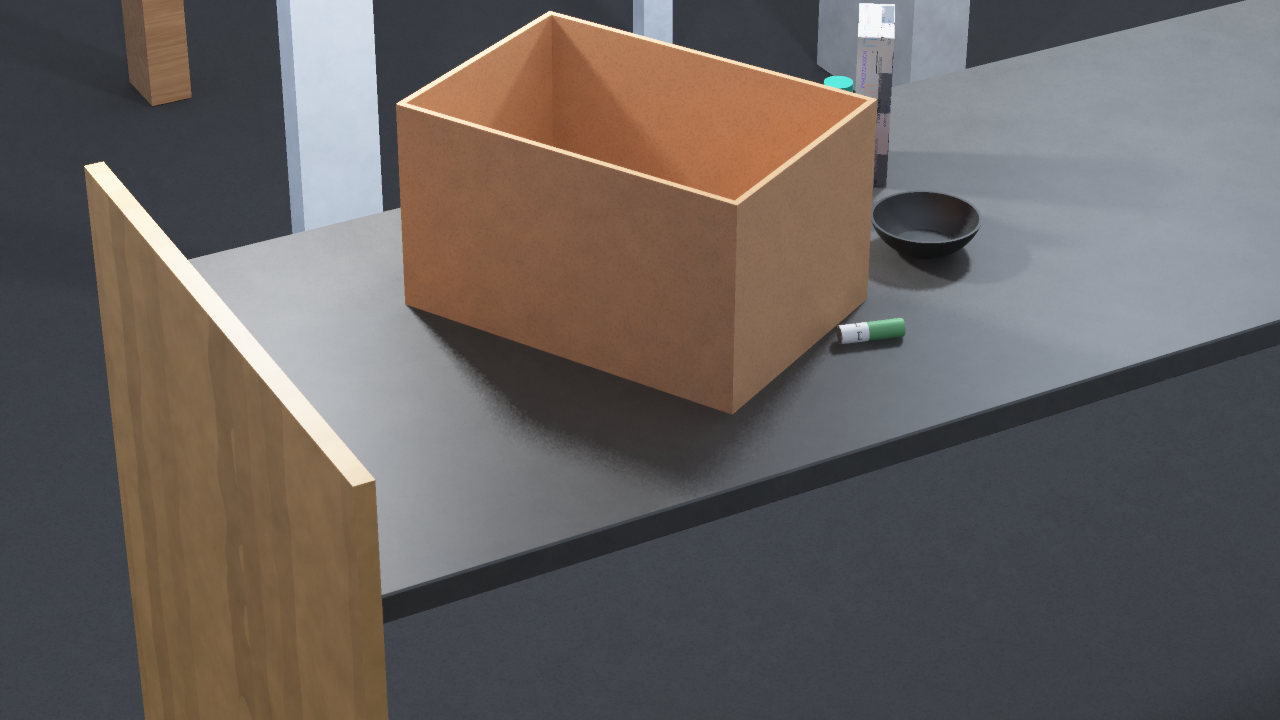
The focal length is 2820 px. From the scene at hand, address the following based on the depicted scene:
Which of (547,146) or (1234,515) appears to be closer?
(547,146)

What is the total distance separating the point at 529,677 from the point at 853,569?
0.51 meters

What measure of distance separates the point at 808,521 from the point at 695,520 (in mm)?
1553

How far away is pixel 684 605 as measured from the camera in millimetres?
3877

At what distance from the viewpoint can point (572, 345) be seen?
106.36 inches

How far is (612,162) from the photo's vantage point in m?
2.91

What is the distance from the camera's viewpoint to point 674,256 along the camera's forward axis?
258.1 centimetres

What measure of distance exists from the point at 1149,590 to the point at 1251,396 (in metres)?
0.57

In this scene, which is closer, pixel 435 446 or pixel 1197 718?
pixel 435 446

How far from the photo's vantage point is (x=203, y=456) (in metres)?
2.67

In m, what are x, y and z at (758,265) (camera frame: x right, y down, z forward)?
(0.109, -0.087, 2.585)

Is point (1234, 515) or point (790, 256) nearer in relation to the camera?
point (790, 256)

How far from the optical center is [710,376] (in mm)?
2621

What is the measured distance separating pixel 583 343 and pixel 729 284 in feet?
0.65

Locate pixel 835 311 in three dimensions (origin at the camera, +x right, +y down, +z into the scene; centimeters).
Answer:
(19.1, -4.7, 275.9)

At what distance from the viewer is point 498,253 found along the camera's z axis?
2.70 m

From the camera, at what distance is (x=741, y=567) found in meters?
3.96
